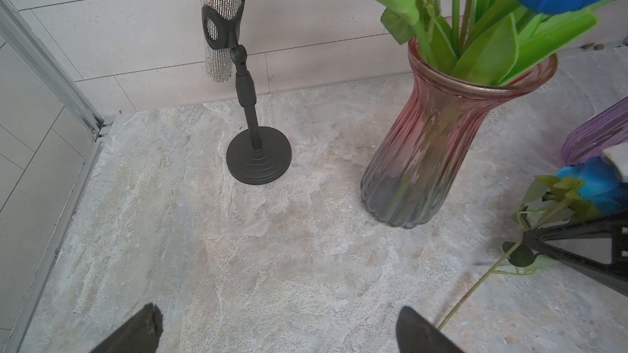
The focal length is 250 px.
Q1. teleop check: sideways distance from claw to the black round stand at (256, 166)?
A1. That's 3.6 centimeters left.

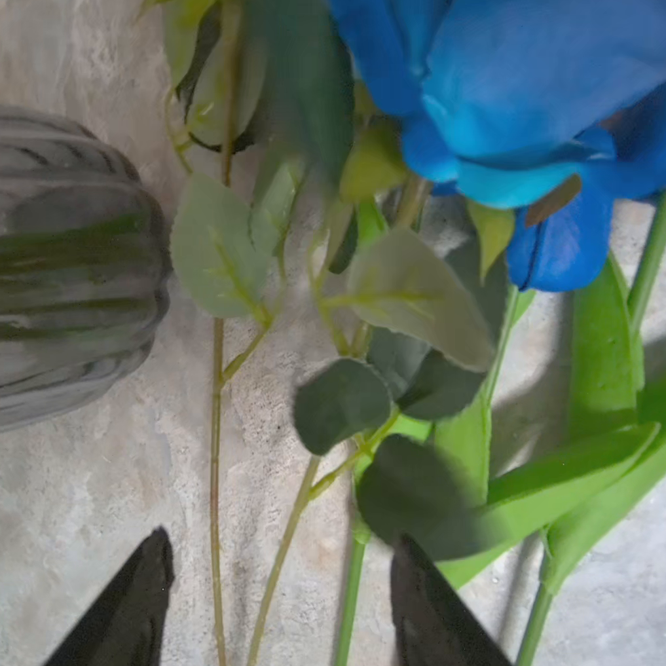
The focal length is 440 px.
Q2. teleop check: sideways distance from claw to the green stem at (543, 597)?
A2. That's 8.8 centimeters right.

